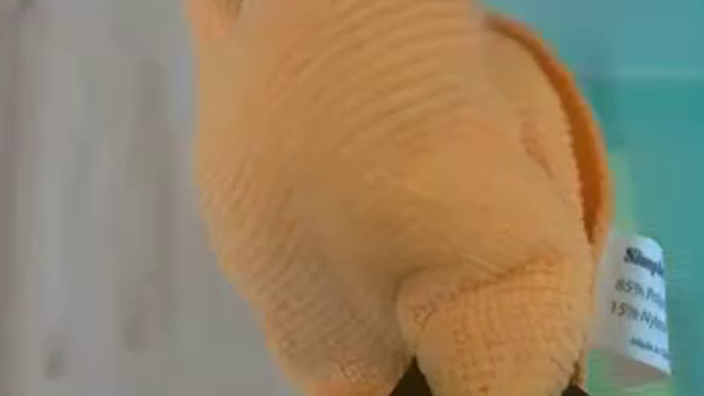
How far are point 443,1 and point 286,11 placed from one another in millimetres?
22

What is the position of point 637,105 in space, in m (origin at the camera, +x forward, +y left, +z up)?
(0.266, -0.116, 0.038)

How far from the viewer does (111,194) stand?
23.2cm

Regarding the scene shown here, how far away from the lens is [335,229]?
0.094 metres

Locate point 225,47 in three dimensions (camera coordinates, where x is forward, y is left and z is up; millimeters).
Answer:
(108, 20, 23)

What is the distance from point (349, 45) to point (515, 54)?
0.028 meters

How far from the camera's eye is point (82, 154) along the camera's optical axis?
236 mm

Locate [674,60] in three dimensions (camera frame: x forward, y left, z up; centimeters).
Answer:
(27.1, -13.4, 5.7)

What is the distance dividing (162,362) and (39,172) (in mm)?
77

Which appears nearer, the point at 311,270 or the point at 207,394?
the point at 311,270

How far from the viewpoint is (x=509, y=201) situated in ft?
0.284

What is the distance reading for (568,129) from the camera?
0.105 metres

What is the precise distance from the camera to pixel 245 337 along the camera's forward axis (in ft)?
0.731

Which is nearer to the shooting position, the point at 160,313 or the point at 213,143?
the point at 213,143

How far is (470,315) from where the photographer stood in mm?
82

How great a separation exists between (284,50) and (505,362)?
2.05 inches

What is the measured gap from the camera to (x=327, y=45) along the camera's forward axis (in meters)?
0.093

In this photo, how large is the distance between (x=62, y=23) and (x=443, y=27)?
7.78 inches

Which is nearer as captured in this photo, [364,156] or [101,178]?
[364,156]

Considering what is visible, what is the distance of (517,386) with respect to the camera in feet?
0.245

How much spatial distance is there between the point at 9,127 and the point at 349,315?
0.185m
